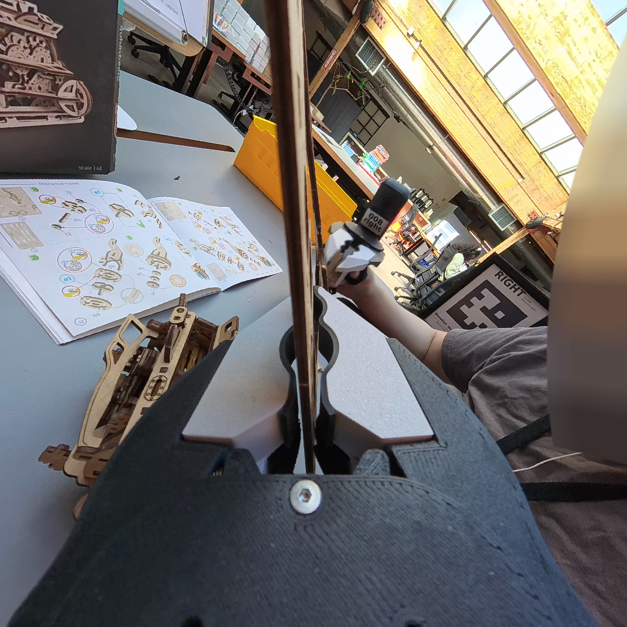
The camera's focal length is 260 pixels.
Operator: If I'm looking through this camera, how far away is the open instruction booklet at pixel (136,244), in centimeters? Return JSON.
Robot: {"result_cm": 24.1}
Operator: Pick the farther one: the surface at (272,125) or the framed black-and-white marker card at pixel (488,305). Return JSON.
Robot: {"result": "framed black-and-white marker card at pixel (488,305)"}
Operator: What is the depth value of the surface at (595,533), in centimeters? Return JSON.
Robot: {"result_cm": 23.1}
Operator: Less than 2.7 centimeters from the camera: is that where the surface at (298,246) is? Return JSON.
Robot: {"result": false}
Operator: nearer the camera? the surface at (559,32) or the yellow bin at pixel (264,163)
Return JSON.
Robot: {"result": "yellow bin at pixel (264,163)"}
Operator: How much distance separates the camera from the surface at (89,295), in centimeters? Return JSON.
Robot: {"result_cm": 19.6}
